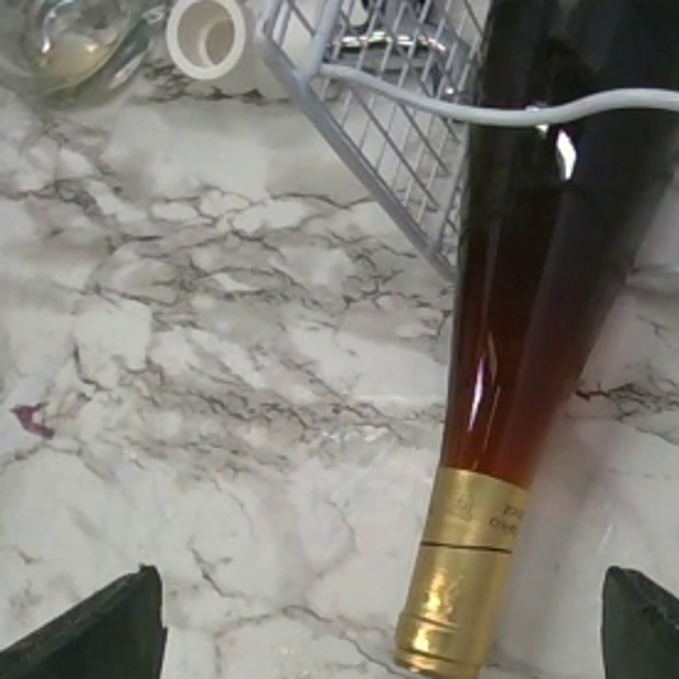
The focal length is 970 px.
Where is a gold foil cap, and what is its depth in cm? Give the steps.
Pixel: (444, 640)
Endpoints: (435, 674), (484, 476)
Span in pixels = sqrt((484 - 435)^2 + (674 - 476)^2) = 204 px
Real span: about 6.1 cm
Distance from the camera = focal length * real span / span in pixels = 970 * 6.1 / 204 = 29.0 cm
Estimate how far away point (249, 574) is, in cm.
36.6
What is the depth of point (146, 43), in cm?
44.6
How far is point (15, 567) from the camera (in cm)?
40.4
